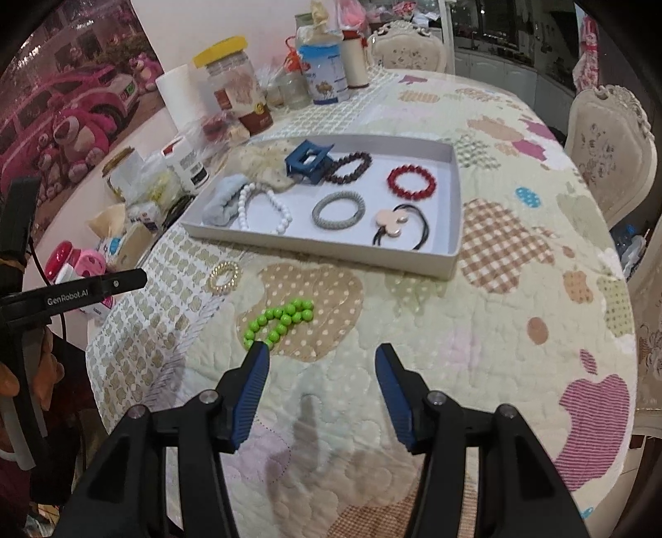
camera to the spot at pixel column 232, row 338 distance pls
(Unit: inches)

8.9in

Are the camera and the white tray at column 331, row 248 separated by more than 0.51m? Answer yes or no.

no

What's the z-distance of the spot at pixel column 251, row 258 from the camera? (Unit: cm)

27.5cm

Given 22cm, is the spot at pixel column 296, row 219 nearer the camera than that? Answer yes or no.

no

